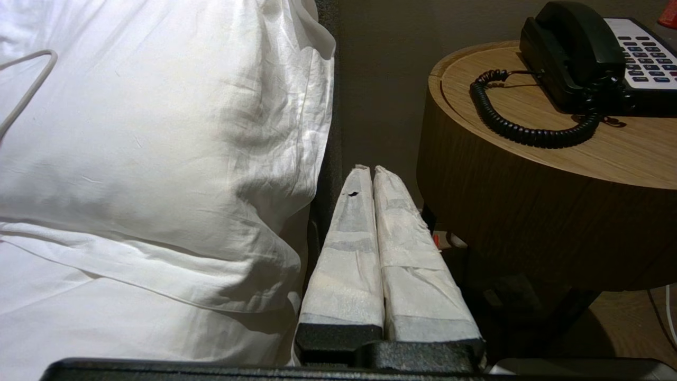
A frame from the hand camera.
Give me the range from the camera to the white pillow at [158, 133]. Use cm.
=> 27.6
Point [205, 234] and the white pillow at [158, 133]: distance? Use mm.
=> 90
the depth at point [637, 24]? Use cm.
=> 49.1
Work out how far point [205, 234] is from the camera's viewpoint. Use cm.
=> 26.8
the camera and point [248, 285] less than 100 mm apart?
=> no
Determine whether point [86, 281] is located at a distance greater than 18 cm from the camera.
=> yes
